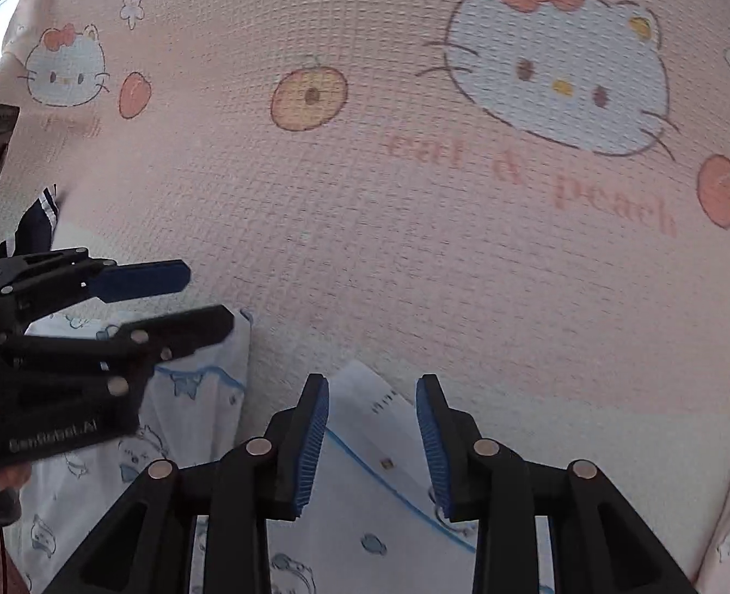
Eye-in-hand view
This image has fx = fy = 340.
Question: ok so pixel (498, 531) and pixel (455, 568), which one is further away from the camera in this shot
Answer: pixel (455, 568)

Question: I'm wondering how far pixel (498, 531) is from pixel (459, 467). I need it in cm. No need to be exact. Digits only.
Answer: 2

Question: What's the z-distance of pixel (197, 477) from the camera in cm? No need to be exact. Digits only.
Answer: 7

Question: Checking: how far is pixel (525, 436) from my camera right now in cm? No need to be exact. Digits only.
Answer: 14

Question: How far does pixel (459, 467) lie from the point of view of this shot in cm? No need to be exact. Digits only.
Answer: 7

Question: What's the spatial distance between pixel (525, 436) and pixel (413, 472) in cm? No need to be exact. Digits only.
Answer: 6

Question: Tell me how far into the scene pixel (413, 472) sits, measured from the camera. I need it in cm. No need to be exact. Digits only.
Answer: 13

Question: In this picture, how far from the camera is pixel (476, 509) in cm? No need to be exact. Digits only.
Answer: 6

